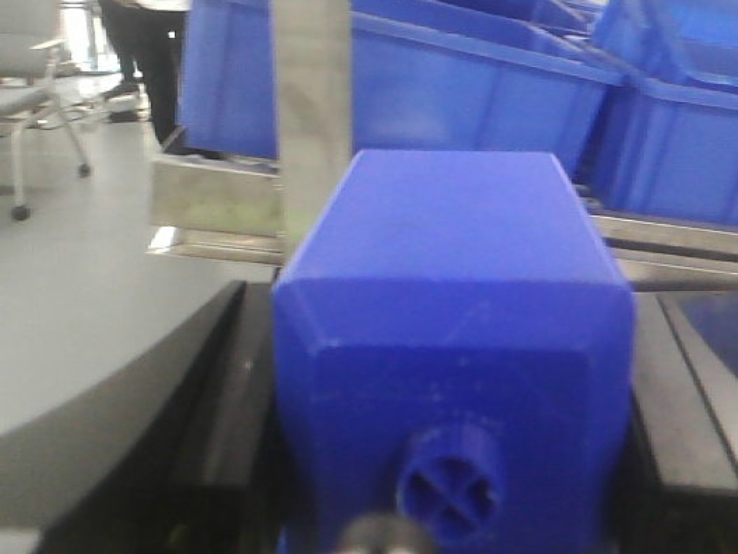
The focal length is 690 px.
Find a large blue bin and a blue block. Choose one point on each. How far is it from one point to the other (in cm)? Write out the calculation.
Large blue bin: at (449, 77), depth: about 73.2 cm
Blue block: at (454, 315), depth: about 7.9 cm
Difference in the image plane: about 13.3 cm
Depth difference = 73.2 - 7.9 = 65.3 cm
Distance = sqrt(difference in the image plane^2 + depth difference^2) = sqrt(13.3^2 + 65.3^2) = 66.6 cm
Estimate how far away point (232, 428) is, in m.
0.08
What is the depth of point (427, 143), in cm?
74.7
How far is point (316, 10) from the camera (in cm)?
57.3
